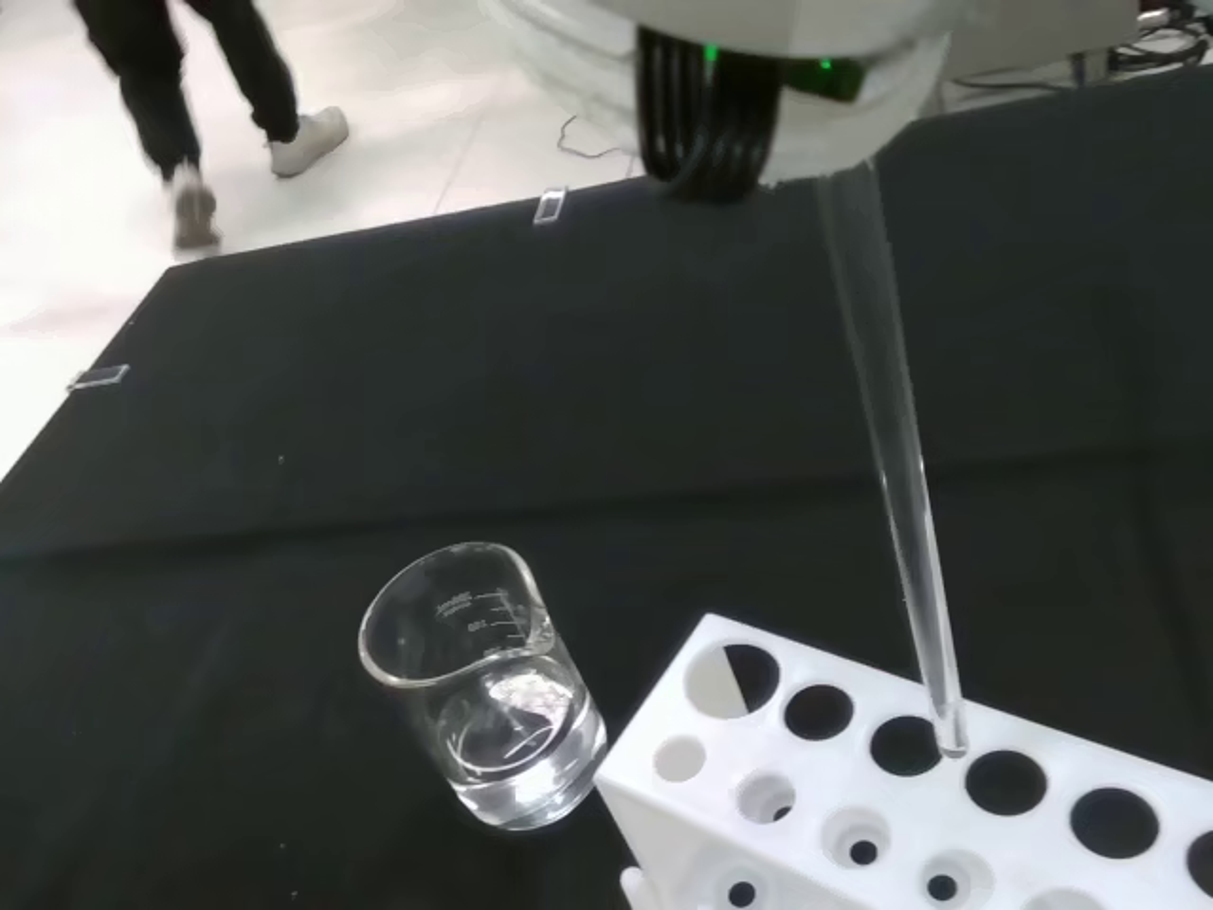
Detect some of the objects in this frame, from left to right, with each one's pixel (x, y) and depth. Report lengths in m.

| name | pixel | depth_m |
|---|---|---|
| glass beaker | [476, 658] | 0.478 |
| white test tube rack | [762, 770] | 0.345 |

